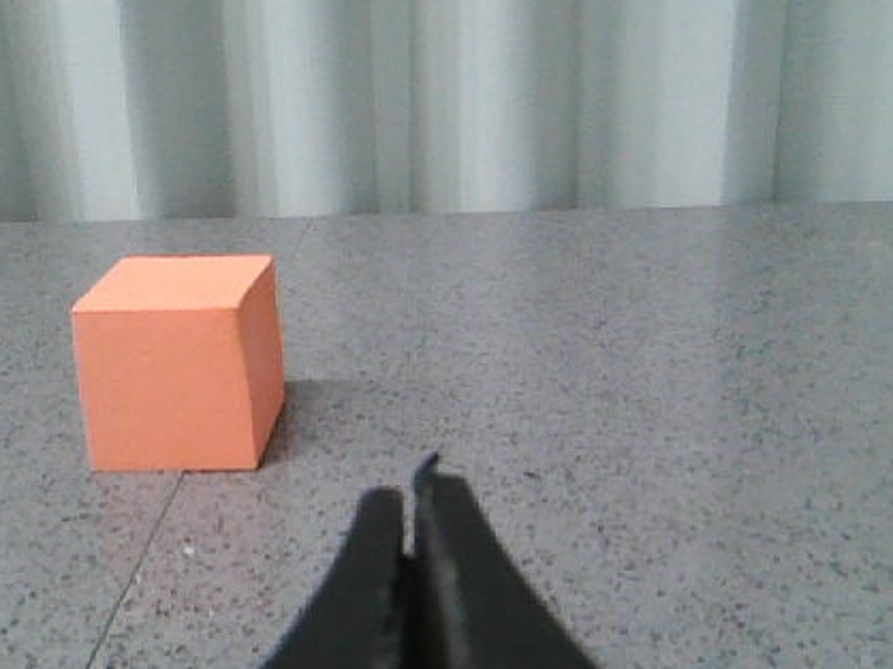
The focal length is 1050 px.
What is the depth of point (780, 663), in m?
0.27
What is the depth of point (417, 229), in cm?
67.0
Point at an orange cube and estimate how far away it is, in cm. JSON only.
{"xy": [174, 334], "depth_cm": 36.2}
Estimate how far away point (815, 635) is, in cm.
27.8
